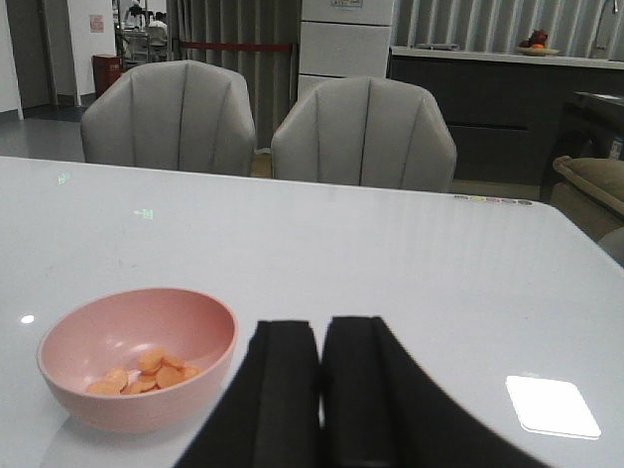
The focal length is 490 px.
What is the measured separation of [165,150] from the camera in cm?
140.2

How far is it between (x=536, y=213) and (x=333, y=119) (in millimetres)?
638

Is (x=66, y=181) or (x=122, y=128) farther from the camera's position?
(x=122, y=128)

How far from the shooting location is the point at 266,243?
65.3 centimetres

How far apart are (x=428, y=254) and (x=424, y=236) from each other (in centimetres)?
5.9

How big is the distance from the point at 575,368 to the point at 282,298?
283 millimetres

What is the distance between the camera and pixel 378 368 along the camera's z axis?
10.1 centimetres

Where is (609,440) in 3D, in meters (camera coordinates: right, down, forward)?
(0.219, 0.152, 0.366)

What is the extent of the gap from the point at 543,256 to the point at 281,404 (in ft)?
2.17

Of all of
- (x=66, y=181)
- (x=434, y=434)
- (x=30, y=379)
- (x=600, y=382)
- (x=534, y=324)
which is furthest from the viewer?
(x=66, y=181)

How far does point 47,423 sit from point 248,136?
1003mm

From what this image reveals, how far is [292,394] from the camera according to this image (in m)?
0.09

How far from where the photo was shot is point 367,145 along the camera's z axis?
4.331ft

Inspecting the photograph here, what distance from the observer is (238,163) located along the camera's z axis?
1292 millimetres

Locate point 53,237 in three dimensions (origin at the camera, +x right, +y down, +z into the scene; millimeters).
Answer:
(-333, 4, 631)

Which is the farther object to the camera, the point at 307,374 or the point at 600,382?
the point at 600,382

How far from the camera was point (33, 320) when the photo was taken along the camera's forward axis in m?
0.46

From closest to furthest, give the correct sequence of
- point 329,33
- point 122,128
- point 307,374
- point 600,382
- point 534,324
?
point 307,374 → point 600,382 → point 534,324 → point 122,128 → point 329,33

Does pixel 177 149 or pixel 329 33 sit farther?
pixel 329 33

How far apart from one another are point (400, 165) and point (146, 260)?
850mm

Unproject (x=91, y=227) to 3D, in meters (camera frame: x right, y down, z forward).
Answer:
(-0.299, -0.009, 0.666)

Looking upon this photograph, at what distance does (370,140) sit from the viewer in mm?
1315

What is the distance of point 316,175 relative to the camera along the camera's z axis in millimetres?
1316
